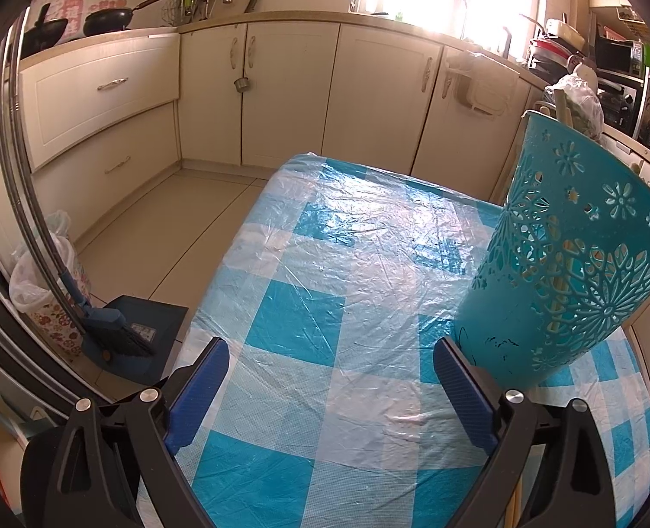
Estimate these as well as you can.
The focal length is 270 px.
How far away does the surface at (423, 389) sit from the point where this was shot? 14.2cm or so.
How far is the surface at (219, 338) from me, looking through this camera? It's 10.5cm away.
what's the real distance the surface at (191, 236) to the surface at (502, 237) Just about 92.3cm.
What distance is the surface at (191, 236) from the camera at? About 84.7cm.
